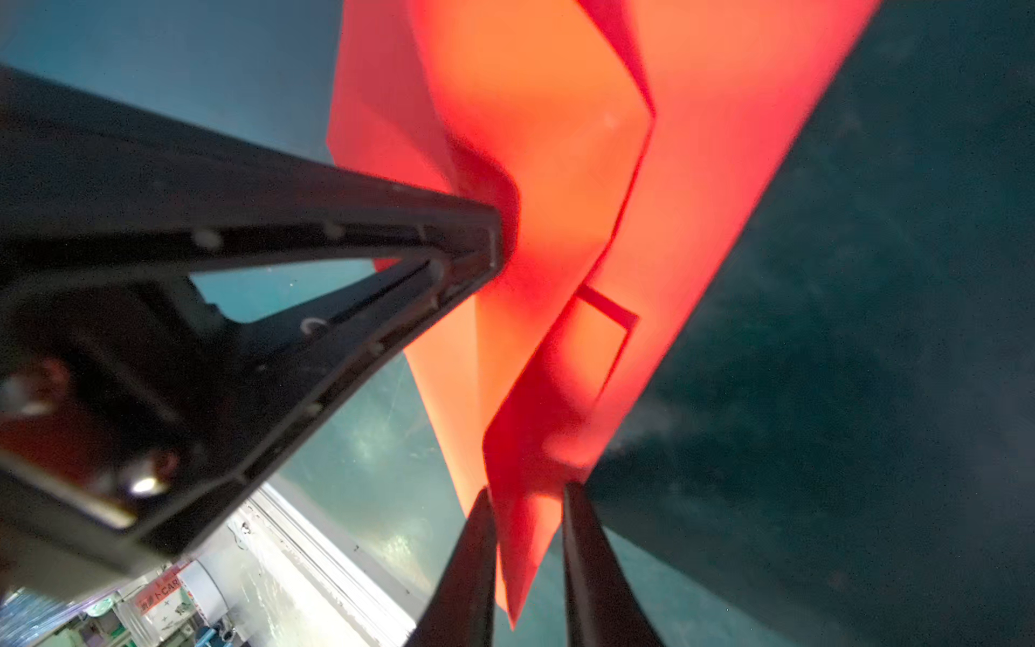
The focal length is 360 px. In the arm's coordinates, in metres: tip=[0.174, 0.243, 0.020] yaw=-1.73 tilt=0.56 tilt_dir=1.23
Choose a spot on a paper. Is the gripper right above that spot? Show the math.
Paper: pixel (560, 167)
Going straight down, the gripper lands at: (528, 492)
Gap right in the picture ≈ 0.006 m
Gap up in the picture ≈ 0.078 m
Picture right, in the arm's axes = (cos(yaw), sin(yaw)) = (cos(-1.73), sin(-1.73)) = (-0.159, -0.987)
Picture up, in the arm's axes = (-sin(yaw), cos(yaw)) = (0.987, -0.159)
Move = gap right × picture right + gap up × picture up = 0.006 × (-0.159, -0.987) + 0.078 × (0.987, -0.159) = (0.076, -0.018) m
Goal = tip + move = (0.174, 0.243) + (0.076, -0.018) = (0.250, 0.225) m
Distance to move = √(0.076² + (-0.018)²) = 0.078 m
Lined up (within 0.02 m)? 0.078 ≥ 0.02, so no
